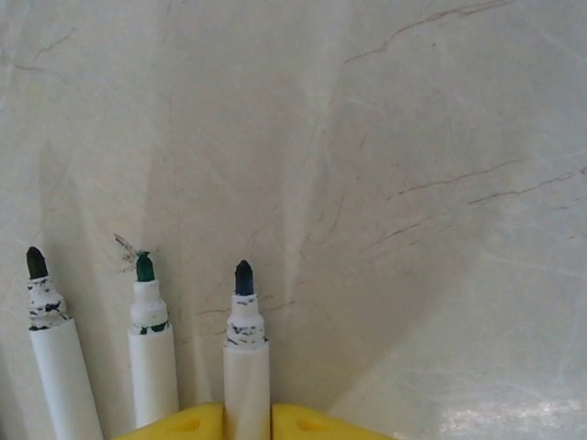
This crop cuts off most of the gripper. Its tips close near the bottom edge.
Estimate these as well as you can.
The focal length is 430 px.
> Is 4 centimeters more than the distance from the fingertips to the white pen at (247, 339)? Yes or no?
yes
